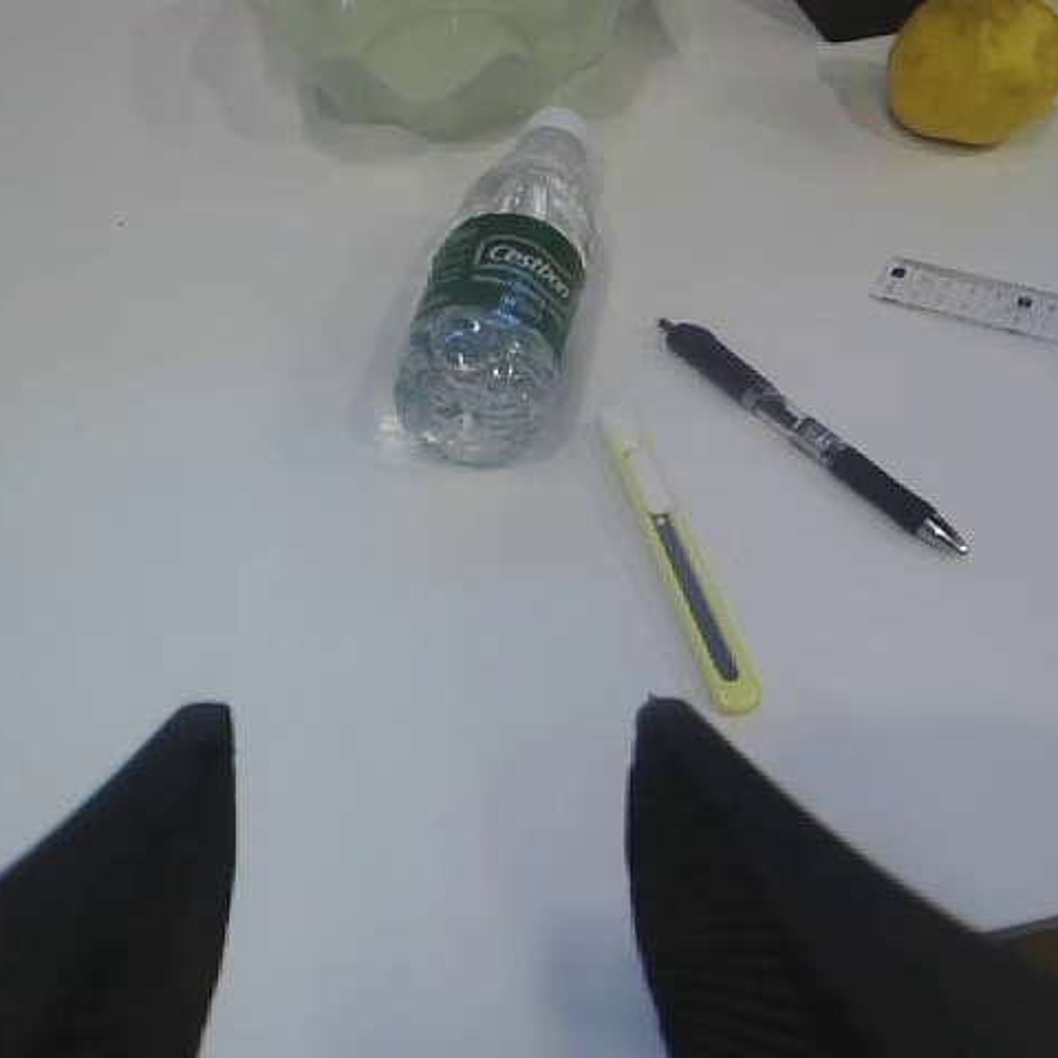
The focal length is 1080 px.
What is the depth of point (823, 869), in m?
0.083
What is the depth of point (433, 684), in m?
0.365
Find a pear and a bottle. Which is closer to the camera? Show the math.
Pear: at (979, 67), depth: about 47.4 cm
Bottle: at (481, 369), depth: about 38.7 cm
Comparison: 38.7 < 47.4
Closer to the camera: bottle
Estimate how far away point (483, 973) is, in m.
0.311
